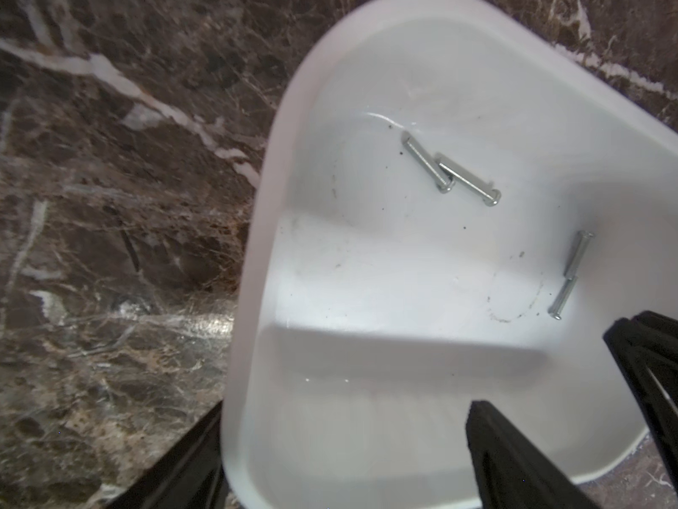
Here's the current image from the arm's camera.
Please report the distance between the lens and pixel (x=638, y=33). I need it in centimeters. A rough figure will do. About 16 centimeters
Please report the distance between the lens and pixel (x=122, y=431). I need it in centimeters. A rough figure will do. About 14 centimeters
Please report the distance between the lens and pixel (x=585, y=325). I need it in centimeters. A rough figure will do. About 19 centimeters
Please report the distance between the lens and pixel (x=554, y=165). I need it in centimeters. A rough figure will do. About 15 centimeters
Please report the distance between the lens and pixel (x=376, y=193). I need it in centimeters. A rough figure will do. About 14 centimeters
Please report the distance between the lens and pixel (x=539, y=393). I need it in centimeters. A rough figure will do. About 19 centimeters
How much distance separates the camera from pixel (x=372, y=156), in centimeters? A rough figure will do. About 13 centimeters
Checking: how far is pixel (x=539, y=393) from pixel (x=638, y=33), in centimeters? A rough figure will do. About 22 centimeters
